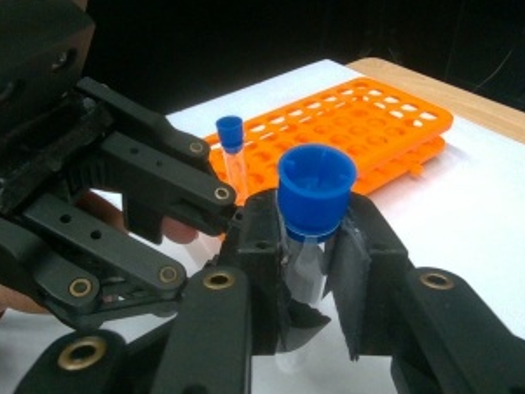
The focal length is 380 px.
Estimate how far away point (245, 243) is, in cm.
7.8
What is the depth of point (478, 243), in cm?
29.3
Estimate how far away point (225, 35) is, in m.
1.111
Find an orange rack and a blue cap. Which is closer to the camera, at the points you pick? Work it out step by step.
Orange rack: at (365, 119), depth: about 35.4 cm
Blue cap: at (316, 168), depth: about 8.4 cm
Compare the depths: 8.4 < 35.4
Closer: blue cap
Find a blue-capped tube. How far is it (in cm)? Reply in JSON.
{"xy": [229, 122], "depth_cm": 23.1}
